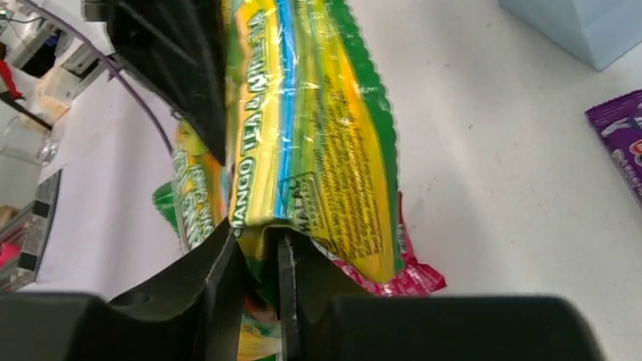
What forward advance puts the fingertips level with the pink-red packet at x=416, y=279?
54 millimeters.
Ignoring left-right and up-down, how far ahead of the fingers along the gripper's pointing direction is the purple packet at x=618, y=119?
111 millimeters.
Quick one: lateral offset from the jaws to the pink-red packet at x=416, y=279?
100 millimeters to the right.
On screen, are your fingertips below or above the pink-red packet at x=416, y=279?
Above.
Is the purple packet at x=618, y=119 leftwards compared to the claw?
No.
